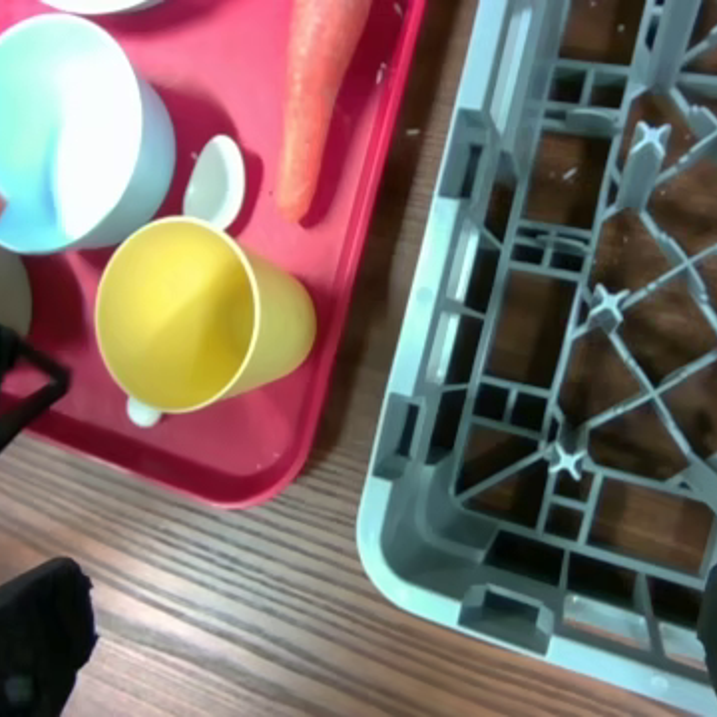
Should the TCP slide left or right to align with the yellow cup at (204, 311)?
Left, judging by the image.
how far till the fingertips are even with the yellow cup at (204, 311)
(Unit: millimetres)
About 217 millimeters, forward only.
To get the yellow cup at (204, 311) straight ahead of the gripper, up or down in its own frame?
Move the gripper down.
